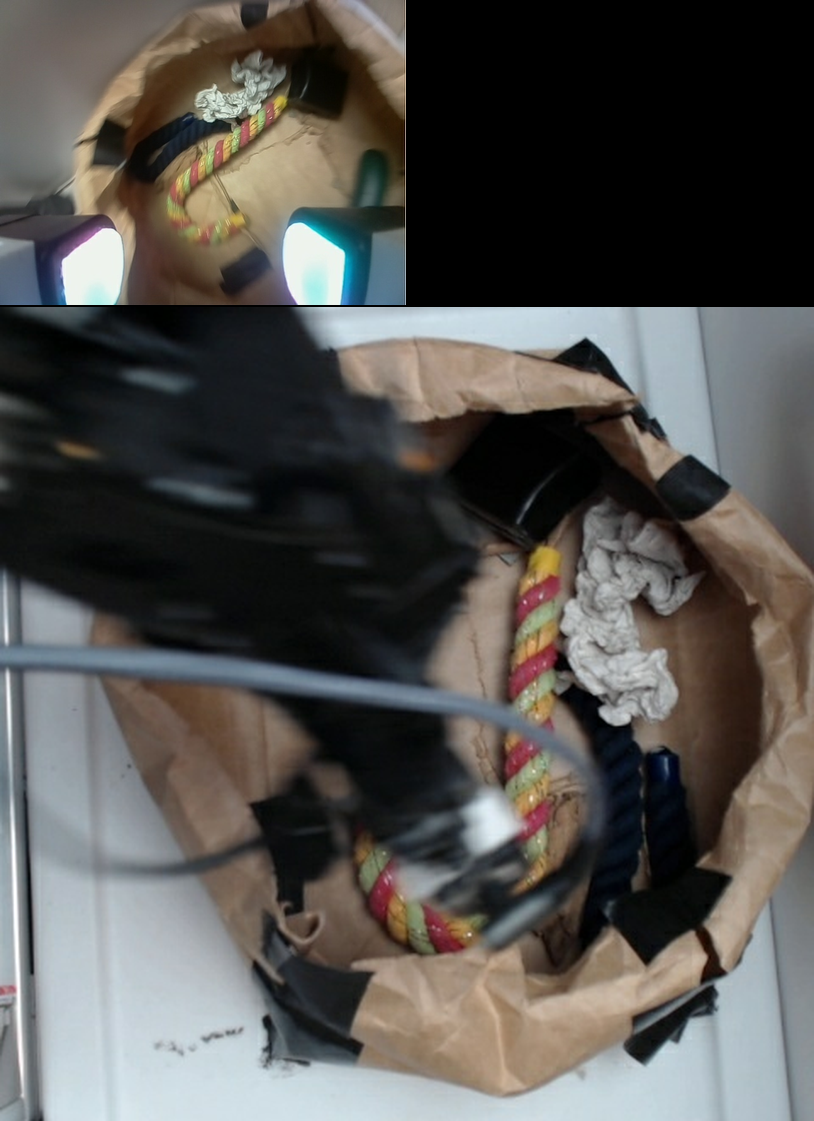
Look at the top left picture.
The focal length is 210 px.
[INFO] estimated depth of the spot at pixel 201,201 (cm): 21.5
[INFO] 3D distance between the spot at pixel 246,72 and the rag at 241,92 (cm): 1.9
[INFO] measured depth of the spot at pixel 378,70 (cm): 11.2
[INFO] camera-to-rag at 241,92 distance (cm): 20.6
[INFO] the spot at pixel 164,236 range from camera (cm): 21.2
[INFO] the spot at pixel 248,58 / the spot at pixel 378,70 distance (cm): 10.6
